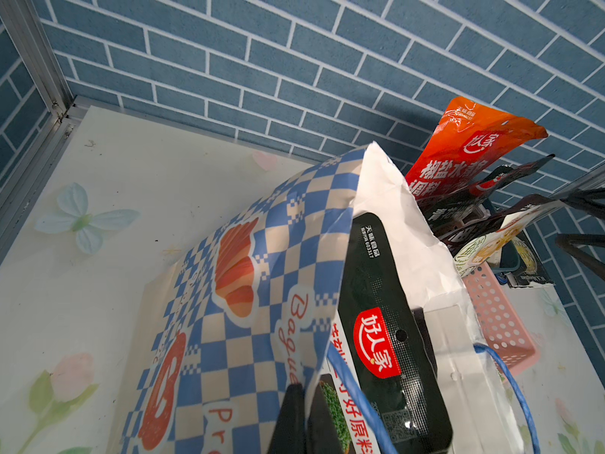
- Quick one: depth of the spot at (559, 296)? Round it.
- around 71 centimeters
- Between the spot at (43, 271) and the spot at (277, 159), which is nearer the lens?
- the spot at (43, 271)
- Report the depth value at the spot at (88, 57). Round it.
- around 45 centimeters
- How far is the spot at (453, 297) from me, looking through this camera? Round it.
- around 21 centimeters
